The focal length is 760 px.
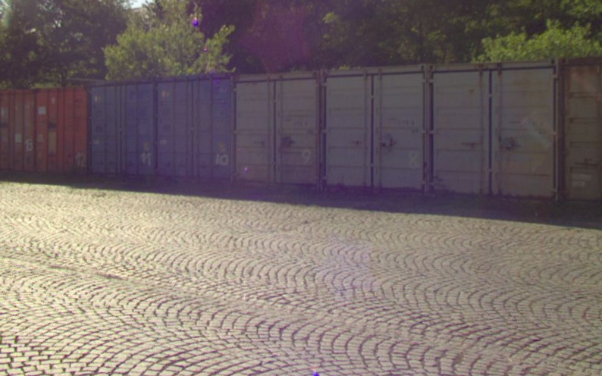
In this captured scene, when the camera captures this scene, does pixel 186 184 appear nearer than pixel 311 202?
No

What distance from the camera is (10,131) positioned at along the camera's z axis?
22.5 metres

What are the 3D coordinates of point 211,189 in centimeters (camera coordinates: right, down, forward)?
(-209, 2, 1749)

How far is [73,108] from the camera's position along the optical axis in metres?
20.8

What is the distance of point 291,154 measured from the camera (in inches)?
663

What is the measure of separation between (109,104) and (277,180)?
585 centimetres

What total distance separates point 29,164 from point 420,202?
12.8 m

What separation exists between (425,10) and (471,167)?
19.8 m

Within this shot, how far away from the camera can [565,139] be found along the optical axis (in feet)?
44.8

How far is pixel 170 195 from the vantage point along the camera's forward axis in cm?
1574

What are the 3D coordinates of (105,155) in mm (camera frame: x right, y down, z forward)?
(-5348, -860, 20191)

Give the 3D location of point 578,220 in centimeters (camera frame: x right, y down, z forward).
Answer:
(419, 44, 1211)

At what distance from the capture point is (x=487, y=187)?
1453 cm

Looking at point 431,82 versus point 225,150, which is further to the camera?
point 225,150

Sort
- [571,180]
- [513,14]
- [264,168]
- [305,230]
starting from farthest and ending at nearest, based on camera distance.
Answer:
1. [513,14]
2. [264,168]
3. [571,180]
4. [305,230]

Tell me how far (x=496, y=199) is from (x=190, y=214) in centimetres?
568

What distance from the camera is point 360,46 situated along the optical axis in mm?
37746

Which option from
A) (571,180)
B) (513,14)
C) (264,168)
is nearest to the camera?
(571,180)

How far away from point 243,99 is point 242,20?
2813cm

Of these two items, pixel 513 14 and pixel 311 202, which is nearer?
pixel 311 202

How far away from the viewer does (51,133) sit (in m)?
21.4

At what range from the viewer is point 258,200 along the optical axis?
49.1ft

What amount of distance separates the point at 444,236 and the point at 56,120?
46.7 feet
